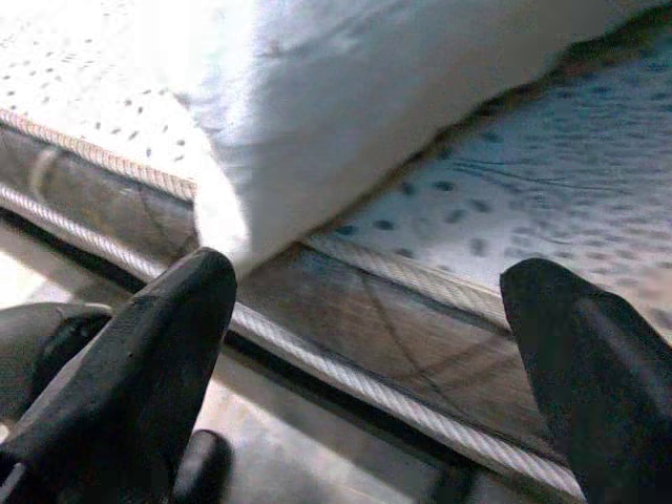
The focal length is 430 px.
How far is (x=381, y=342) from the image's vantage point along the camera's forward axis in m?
0.176

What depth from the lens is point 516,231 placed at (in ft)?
0.545

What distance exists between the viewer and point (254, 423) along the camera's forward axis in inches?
25.34

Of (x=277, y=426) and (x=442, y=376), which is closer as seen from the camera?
(x=442, y=376)

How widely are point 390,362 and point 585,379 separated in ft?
0.377

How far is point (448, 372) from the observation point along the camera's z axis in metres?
0.165

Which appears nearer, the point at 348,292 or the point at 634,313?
the point at 634,313

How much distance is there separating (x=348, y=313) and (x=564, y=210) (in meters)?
0.097

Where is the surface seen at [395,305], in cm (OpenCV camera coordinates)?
(2.2, 2.2, 16.5)

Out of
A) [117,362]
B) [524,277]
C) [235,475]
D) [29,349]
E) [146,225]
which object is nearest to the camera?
[117,362]

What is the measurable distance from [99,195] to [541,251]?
0.748ft

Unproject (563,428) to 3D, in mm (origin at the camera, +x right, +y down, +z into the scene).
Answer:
(41, 33, 78)

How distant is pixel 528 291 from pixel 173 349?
7.2 cm

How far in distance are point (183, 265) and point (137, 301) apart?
1.7cm

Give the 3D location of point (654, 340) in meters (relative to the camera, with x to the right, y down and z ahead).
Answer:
(0.048, 0.014, 0.065)

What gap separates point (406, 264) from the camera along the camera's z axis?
0.534 ft

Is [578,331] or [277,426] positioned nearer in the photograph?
[578,331]

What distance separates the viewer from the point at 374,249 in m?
0.172

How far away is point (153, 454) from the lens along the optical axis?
0.066 meters

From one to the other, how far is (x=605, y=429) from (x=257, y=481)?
0.655 meters

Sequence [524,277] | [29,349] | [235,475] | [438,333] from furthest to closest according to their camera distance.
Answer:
1. [235,475]
2. [29,349]
3. [438,333]
4. [524,277]

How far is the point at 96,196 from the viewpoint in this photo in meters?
0.242

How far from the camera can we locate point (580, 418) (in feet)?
0.237
